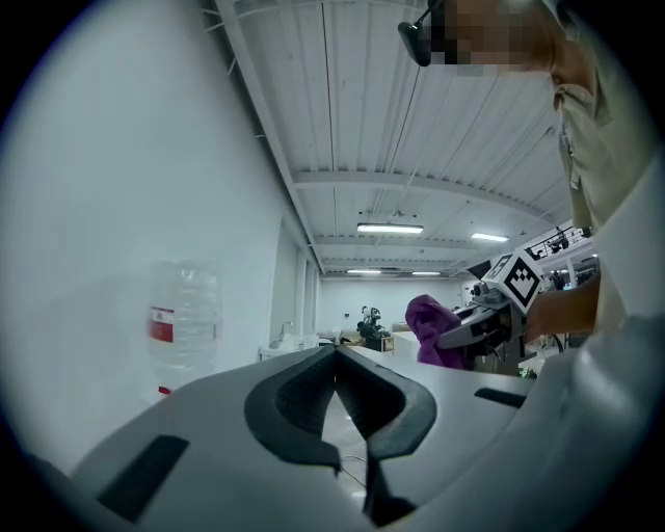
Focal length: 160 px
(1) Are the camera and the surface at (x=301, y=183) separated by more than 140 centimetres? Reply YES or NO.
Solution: YES
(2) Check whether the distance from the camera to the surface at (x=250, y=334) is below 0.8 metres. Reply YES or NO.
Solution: NO
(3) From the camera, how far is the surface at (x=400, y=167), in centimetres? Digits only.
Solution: 189
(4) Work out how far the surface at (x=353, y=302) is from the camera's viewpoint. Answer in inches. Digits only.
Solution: 187
